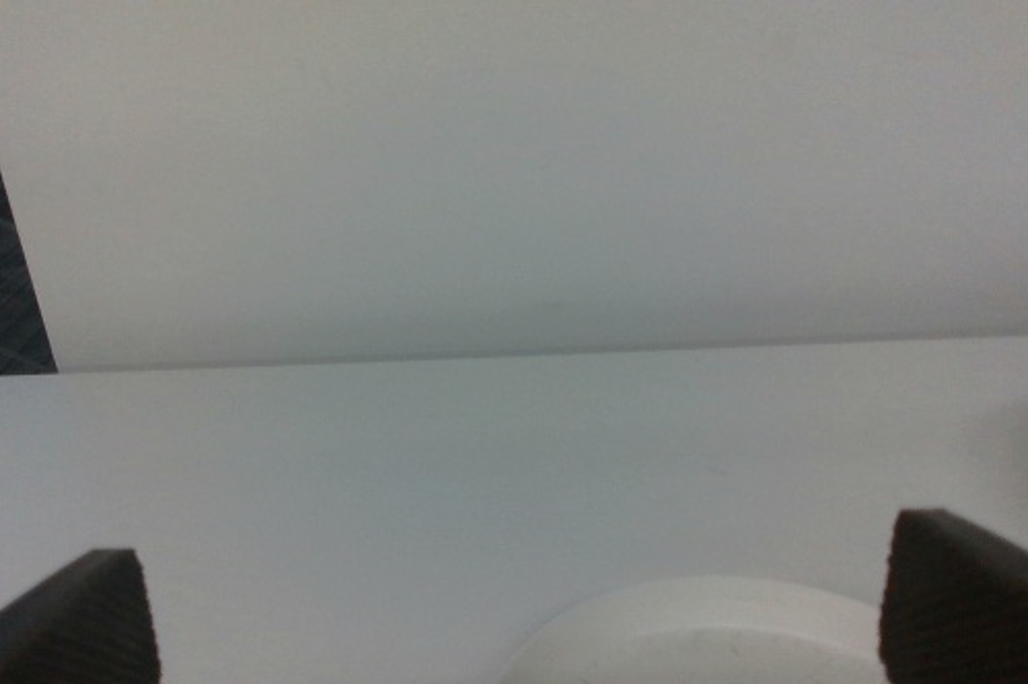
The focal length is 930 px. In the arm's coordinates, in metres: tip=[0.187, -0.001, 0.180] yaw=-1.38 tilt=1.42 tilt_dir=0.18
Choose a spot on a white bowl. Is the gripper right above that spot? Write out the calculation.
White bowl: at (707, 664)
Going straight down, the gripper lands: below the image
Gap right in the image ≈ 0.084 m
Gap up in the image ≈ 0.161 m
Image right, in the arm's axes = (cos(yaw), sin(yaw)) = (cos(-1.38), sin(-1.38)) = (0.190, -0.982)
Image up, in the arm's axes = (-sin(yaw), cos(yaw)) = (0.982, 0.190)
Move = gap right × image right + gap up × image up = 0.084 × (0.190, -0.982) + 0.161 × (0.982, 0.190) = (0.174, -0.052) m
Target = tip + move = (0.187, -0.001) + (0.174, -0.052) = (0.361, -0.053) m
Length of the move = √(0.174² + (-0.052)²) = 0.182 m
Lined up (within 0.02 m)? 0.182 ≥ 0.02, so no
